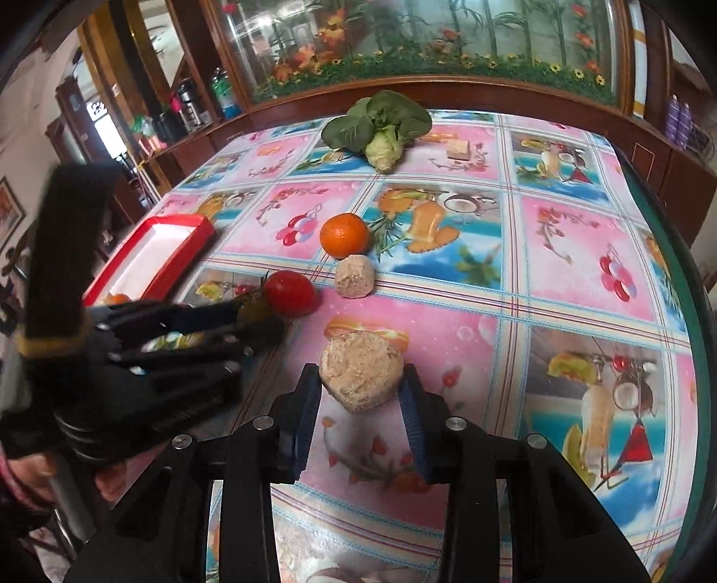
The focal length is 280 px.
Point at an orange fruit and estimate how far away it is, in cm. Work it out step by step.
Location: (344, 235)
Edge pixels: (320, 241), (368, 229)
Span in the image = sqrt((368 - 320)^2 + (241 - 229)^2) = 49 px
Physical span ≈ 3.6 cm
Depth = focal length * physical span / span in the image = 280 * 3.6 / 49 = 20.6 cm
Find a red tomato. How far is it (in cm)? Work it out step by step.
Location: (290, 292)
Edge pixels: (271, 274), (309, 312)
Span in the image = sqrt((309 - 271)^2 + (312 - 274)^2) = 54 px
Physical span ≈ 3.5 cm
Depth = focal length * physical span / span in the image = 280 * 3.5 / 54 = 18.1 cm
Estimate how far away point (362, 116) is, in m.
0.279
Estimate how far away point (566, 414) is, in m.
0.107
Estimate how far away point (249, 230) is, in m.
0.272
